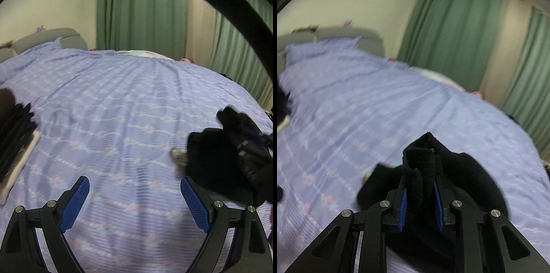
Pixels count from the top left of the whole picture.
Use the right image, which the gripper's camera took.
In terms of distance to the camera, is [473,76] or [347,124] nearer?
[347,124]

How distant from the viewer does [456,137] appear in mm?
405

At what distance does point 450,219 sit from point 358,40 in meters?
1.38

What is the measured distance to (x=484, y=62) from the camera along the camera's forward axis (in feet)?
4.52

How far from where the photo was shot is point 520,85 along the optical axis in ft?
4.05

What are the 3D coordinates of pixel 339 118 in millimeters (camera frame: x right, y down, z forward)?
(-222, -57, 344)

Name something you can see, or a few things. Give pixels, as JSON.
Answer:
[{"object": "black pants", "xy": [425, 168]}]

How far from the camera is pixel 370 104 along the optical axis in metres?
0.43

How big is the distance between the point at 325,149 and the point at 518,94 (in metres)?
2.07

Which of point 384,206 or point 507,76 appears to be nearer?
point 384,206

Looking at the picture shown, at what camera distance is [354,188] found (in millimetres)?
213

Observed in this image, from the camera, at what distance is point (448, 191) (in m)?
0.09

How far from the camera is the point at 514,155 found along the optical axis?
1.498ft

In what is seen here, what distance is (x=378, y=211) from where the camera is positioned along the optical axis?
6.7 cm

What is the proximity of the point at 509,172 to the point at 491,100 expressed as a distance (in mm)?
1583

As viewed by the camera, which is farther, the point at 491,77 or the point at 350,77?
the point at 491,77

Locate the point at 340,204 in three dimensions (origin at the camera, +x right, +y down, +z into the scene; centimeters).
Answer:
(-13.3, 11.8, 18.2)

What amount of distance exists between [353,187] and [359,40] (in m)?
1.31
